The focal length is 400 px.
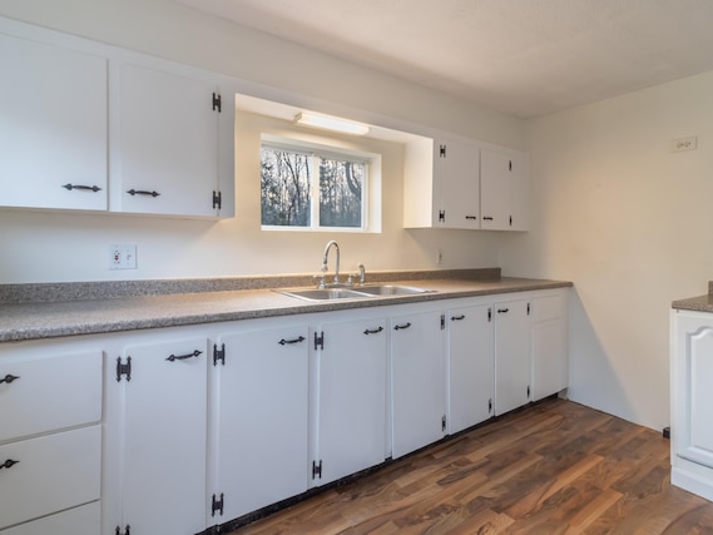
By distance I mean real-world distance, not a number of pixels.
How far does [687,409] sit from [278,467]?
2.03 m

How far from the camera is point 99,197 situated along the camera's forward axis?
5.25ft

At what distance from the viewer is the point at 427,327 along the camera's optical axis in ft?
7.28

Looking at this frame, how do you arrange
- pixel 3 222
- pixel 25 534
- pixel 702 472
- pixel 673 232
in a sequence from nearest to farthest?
pixel 25 534, pixel 3 222, pixel 702 472, pixel 673 232

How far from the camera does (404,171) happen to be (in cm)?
297

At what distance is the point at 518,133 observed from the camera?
3461 mm

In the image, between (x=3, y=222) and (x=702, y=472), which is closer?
(x=3, y=222)

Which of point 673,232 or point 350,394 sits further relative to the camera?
point 673,232

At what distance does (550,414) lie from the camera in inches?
115

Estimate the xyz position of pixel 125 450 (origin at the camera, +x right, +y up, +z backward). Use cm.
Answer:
(-81, -64, -138)

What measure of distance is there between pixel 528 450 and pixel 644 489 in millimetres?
563

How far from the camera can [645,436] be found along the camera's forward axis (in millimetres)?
2604

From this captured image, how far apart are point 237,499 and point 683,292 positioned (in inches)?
113

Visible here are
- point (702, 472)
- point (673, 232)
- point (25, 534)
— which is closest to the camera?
point (25, 534)

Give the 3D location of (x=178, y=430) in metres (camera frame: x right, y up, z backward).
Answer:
(-0.67, -0.61, -1.47)

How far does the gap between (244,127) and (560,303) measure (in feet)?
8.57

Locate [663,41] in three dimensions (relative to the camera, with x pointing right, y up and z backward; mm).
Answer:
(1640, 1206, -2129)

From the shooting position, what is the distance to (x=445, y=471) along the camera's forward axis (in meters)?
2.12

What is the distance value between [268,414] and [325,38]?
1934mm

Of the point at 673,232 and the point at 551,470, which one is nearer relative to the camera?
the point at 551,470

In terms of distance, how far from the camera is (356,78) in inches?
96.5

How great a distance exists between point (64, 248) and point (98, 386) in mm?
775

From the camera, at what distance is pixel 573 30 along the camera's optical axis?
203 cm
